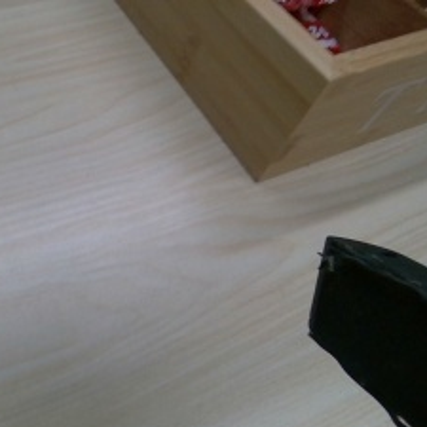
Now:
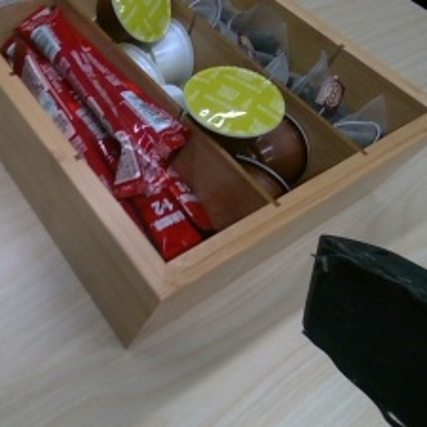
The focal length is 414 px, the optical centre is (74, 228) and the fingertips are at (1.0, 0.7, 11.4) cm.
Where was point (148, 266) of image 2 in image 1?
[314, 54]
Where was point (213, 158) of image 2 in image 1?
out of view
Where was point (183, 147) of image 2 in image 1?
out of view
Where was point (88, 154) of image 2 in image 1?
out of view
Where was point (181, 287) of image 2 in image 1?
[350, 74]
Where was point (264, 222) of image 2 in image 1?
out of view
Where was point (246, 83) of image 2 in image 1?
out of view
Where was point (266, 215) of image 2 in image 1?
out of view
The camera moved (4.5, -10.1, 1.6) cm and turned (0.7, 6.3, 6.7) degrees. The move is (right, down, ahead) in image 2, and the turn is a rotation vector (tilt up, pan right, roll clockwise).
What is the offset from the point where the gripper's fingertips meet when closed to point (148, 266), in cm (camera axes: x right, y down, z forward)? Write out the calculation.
In image 1: (314, 54)
Lens distortion: small
Without the rotation = (314, 54) rotated by (-0.7, -6.3, -6.7) degrees = (236, 46)
Shift in y = 46 - 266 = -220 px
Pixels from centre = 46 - 228 = -182 px
Depth = (focal length × move down - pixels from centre × move ahead) / shift = (414 × (-10.1) - (-182) × 1.6) / (-220) = (-4181.4 - (-291.2)) / (-220) = -3890.2 / (-220) = 17.7 cm
Right of the camera = (x - centre x) × depth / focal length = (148 - 74) × 17.7 / 414 = 3.2 cm
Down from the camera = (y - centre y) × depth / focal length = (266 - 228) × 17.7 / 414 = 1.6 cm
Offset = (right, down, depth) - fingertips = (3.2, 1.6, 17.7) - (1.0, 0.7, 11.4) = (2.2, 0.9, 6.3) cm
If I closed now, would that point be between the fingertips? no
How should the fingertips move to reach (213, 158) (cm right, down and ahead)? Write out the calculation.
In image 1: out of view, so can't triangulate
Depth by eye ≈ 21.9 cm
Right of the camera = (x - centre x) × depth / focal length = (213 - 74) × 21.9 / 414 = 7.4 cm
Down from the camera = (y - centre y) × depth / focal length = (158 - 228) × 21.9 / 414 = -3.7 cm
Offset = (right, down, depth) - fingertips = (7.4, -3.7, 21.9) - (1.0, 0.7, 11.4) = (6.4, -4.4, 10.5) cm
If I closed now, would that point be between the fingertips? no
